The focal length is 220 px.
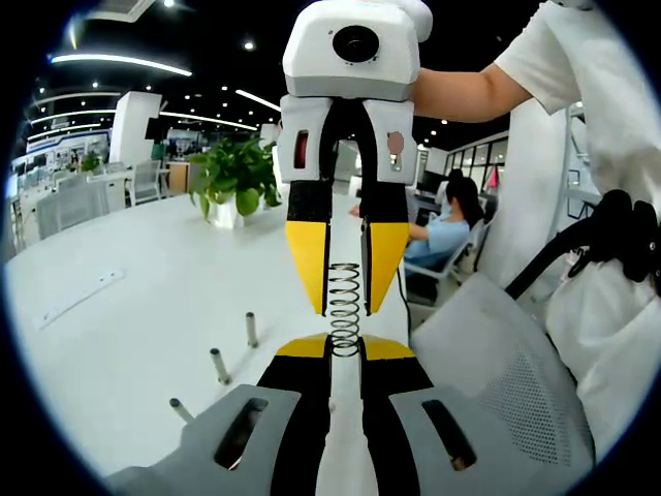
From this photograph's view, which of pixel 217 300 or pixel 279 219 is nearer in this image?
pixel 217 300

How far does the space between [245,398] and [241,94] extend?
604.4cm

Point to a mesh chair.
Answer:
(496,383)

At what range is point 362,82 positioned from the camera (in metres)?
0.095

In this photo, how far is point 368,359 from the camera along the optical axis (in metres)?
0.084

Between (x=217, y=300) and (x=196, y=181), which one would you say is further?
(x=196, y=181)

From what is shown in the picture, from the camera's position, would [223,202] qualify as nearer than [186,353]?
No

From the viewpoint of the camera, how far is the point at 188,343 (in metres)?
0.230

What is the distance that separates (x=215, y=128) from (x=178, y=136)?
1188 mm

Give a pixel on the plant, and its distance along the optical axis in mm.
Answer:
[232,186], 553 mm

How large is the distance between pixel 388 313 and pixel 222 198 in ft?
1.872

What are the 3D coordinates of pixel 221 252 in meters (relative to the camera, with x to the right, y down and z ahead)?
(-0.299, 0.026, 0.496)

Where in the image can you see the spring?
(343, 304)

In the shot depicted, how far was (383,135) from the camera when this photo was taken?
0.110m

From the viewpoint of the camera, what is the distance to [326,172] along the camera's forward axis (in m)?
0.112

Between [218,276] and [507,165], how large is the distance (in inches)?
128.16

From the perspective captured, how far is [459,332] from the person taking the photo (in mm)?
254

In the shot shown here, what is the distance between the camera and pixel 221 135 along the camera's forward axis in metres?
5.243

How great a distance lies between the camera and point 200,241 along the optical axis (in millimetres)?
528

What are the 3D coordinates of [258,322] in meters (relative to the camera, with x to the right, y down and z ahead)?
(-0.128, 0.127, 0.313)
